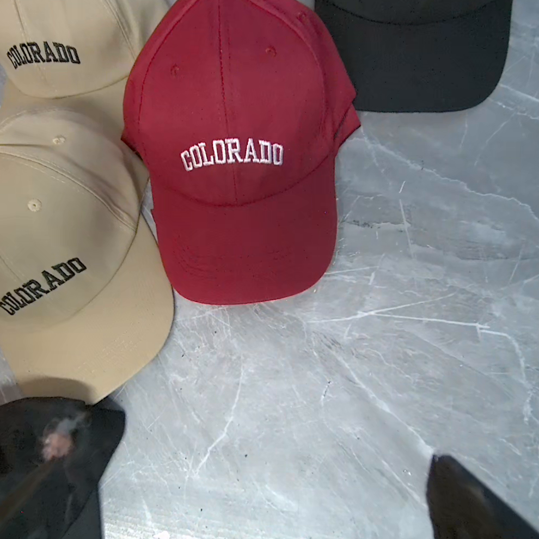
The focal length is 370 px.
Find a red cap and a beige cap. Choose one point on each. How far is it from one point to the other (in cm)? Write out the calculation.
Red cap: pixel (239, 91), depth ≈ 25.9 cm
Beige cap: pixel (47, 259), depth ≈ 29.7 cm
Gap across the image ≈ 19.1 cm
Depth gap = 29.7 - 25.9 = 3.8 cm
Total distance = sqrt(gap across the image^2 + depth gap^2) = sqrt(19.1^2 + 3.8^2) = 19.5 cm
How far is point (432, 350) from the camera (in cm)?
29.4
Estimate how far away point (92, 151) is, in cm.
32.5
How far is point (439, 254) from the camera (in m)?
0.31
